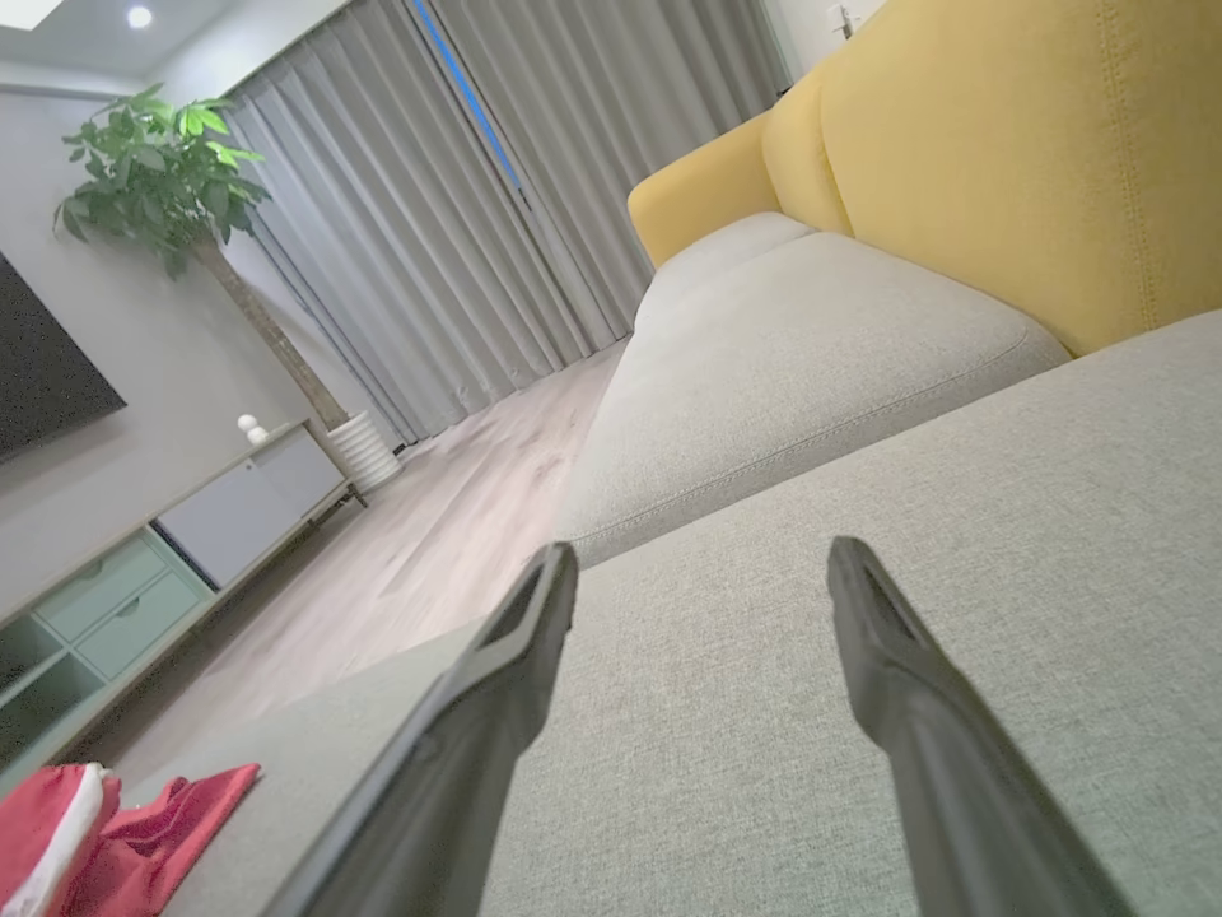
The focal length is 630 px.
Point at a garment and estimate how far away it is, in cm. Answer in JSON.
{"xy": [55, 853], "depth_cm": 32.9}
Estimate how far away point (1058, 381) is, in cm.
41.1
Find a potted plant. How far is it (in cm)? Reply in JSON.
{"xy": [163, 166], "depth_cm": 251.2}
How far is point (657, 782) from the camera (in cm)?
26.2
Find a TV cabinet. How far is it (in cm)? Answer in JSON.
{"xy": [134, 562], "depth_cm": 192.5}
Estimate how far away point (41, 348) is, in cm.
211.2
